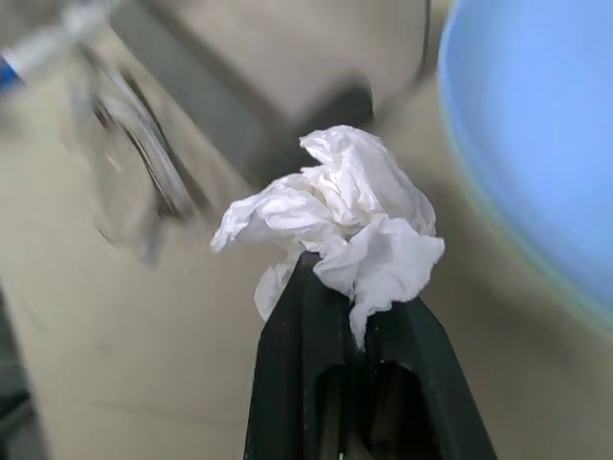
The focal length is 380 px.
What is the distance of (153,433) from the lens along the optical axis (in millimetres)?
118

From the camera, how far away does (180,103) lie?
0.170 meters

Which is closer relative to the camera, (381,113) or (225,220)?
(225,220)

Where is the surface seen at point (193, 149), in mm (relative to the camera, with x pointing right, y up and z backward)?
(-46, 34, -163)

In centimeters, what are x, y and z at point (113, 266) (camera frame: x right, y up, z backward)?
(-7.4, -1.5, -15.0)

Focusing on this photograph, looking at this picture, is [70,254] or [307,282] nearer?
[307,282]

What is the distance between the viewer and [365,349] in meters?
0.064

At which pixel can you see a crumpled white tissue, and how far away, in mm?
(335, 216), 86 mm

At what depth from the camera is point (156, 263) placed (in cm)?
14.6

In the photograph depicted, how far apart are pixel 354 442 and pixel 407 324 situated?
0.071 feet

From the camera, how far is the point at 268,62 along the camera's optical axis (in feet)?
0.569

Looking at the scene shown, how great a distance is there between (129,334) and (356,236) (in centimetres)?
10.1

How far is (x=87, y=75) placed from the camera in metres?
0.209

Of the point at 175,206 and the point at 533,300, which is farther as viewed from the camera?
the point at 175,206

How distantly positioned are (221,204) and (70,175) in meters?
0.085

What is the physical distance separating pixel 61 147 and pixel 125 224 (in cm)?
6.9

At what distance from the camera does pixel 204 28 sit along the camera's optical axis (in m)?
0.199

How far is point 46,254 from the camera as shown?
0.162 m
